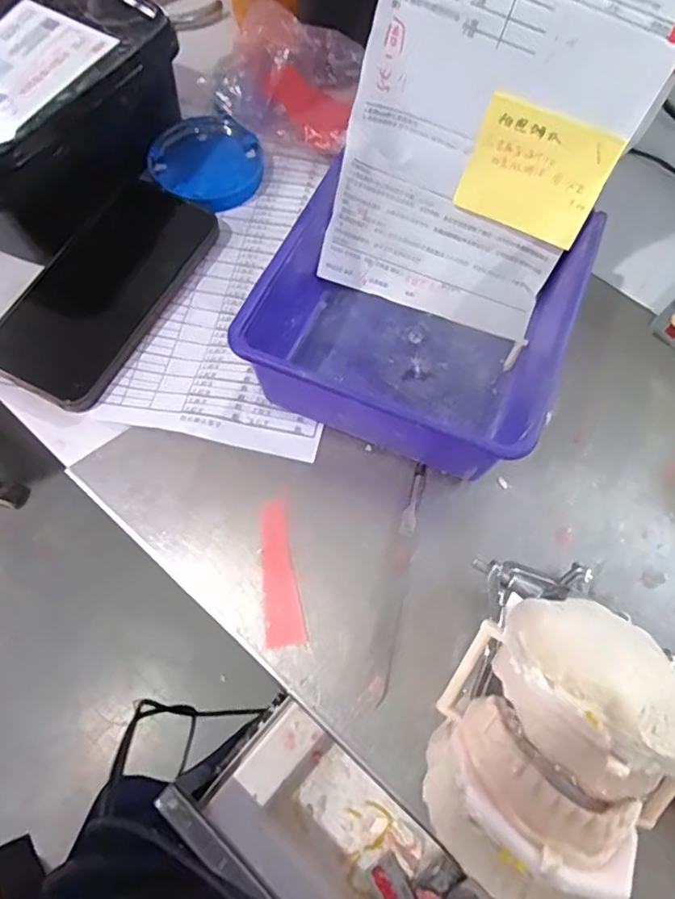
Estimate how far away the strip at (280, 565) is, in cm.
30.7
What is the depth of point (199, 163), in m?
0.396
